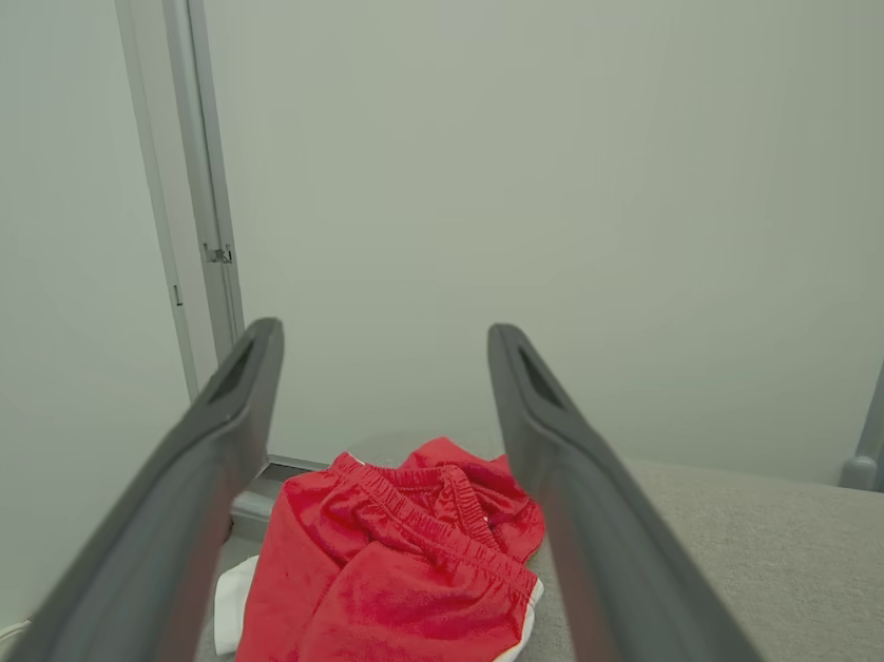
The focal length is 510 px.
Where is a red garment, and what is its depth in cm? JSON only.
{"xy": [395, 584], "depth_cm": 27.3}
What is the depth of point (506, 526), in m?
0.370
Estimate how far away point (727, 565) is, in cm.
32.3
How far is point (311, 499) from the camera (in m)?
0.324
